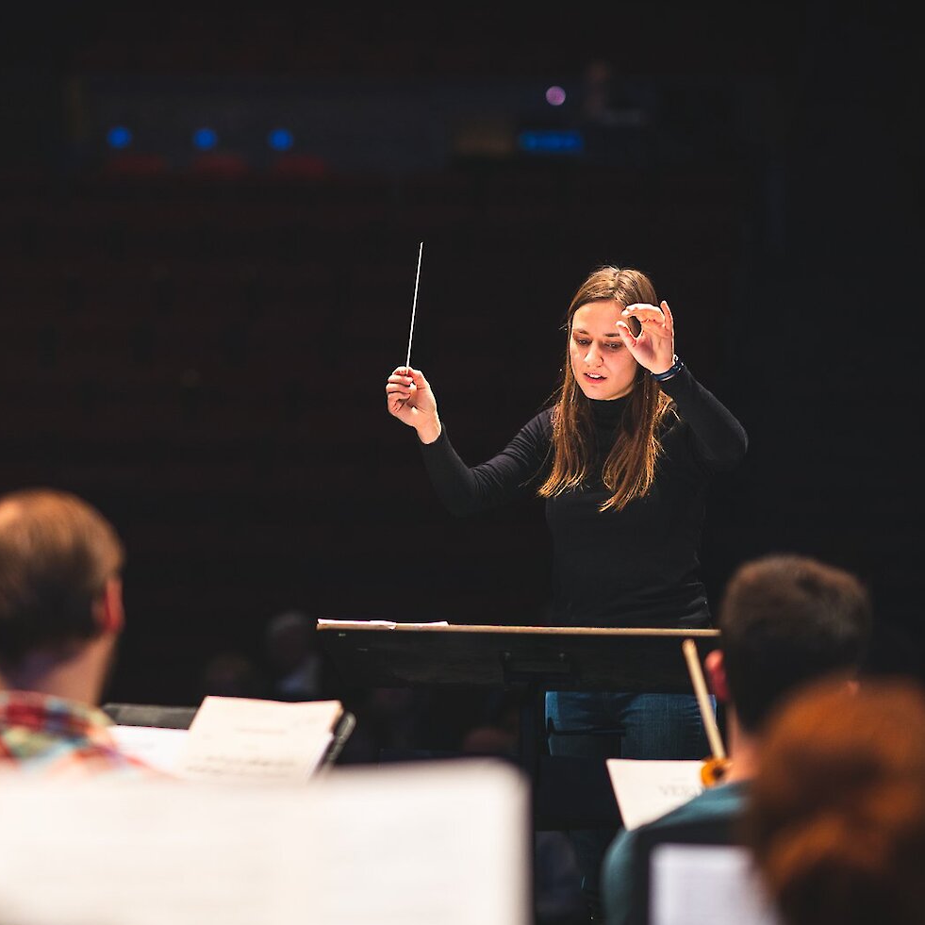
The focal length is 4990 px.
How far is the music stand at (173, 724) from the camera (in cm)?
741.9
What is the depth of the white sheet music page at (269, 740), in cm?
705.2
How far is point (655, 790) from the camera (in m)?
6.94
